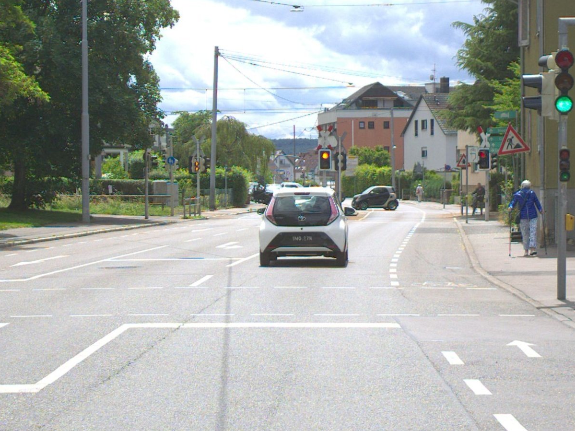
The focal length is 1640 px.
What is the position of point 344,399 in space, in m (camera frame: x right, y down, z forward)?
(0.42, 1.34, 12.12)

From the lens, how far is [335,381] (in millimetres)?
13256

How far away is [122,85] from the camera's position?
66.8 meters

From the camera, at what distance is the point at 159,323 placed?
18.9 metres

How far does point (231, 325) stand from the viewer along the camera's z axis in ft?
61.2

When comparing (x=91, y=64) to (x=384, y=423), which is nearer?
(x=384, y=423)

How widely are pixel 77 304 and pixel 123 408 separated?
10.9 m

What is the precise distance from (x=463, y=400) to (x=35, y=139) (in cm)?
5688

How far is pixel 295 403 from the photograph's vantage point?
11906mm

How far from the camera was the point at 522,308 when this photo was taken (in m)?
21.5

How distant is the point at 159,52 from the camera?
2702 inches

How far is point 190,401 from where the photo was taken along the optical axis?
12.0 m

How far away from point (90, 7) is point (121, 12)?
3612 millimetres

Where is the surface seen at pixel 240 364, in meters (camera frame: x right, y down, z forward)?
(-0.42, 1.31, 14.58)

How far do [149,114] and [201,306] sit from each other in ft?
152

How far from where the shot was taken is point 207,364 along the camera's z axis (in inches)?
581

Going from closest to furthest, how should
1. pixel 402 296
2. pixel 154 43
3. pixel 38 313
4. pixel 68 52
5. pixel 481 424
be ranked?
pixel 481 424 → pixel 38 313 → pixel 402 296 → pixel 68 52 → pixel 154 43

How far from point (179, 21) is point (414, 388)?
60.4 metres

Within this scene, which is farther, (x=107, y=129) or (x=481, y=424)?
(x=107, y=129)

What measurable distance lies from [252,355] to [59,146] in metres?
52.5

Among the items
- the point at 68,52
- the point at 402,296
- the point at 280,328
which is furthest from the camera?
the point at 68,52

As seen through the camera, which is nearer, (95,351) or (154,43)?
(95,351)

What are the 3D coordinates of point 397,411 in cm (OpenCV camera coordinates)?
(77, 136, 1152)
